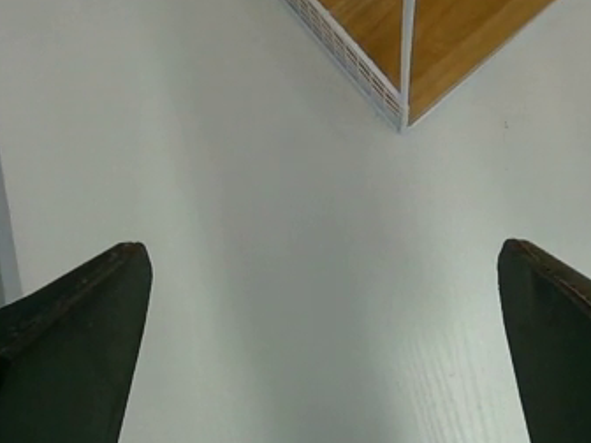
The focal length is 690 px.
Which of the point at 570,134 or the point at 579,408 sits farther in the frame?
the point at 570,134

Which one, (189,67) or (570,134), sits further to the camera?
(189,67)

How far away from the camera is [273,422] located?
459 mm

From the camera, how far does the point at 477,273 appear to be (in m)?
0.448

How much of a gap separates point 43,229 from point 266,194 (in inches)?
6.36

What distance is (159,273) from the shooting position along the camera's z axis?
1.566 feet

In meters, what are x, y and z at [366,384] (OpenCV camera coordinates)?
(0.046, 0.105, 0.453)

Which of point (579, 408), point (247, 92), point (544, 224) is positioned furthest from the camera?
point (247, 92)

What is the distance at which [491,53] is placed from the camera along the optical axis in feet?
1.461

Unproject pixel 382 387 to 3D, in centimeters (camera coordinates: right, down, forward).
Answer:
(5.7, 10.7, 45.2)

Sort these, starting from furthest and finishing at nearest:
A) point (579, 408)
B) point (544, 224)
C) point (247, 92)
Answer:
point (247, 92)
point (544, 224)
point (579, 408)

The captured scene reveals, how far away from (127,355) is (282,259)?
32.8cm

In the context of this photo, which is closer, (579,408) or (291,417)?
(579,408)

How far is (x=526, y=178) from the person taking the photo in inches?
17.60

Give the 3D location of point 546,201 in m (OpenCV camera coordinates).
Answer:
(0.164, -0.013, 0.444)

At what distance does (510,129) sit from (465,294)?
114 millimetres

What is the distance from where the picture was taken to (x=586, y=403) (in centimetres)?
9.9

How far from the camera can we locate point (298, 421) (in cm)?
45.7

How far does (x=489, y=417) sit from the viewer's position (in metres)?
0.441

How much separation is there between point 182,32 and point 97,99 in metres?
0.077

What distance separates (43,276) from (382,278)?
23.6cm

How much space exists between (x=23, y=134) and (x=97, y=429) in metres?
0.423

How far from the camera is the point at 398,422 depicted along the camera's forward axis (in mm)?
449
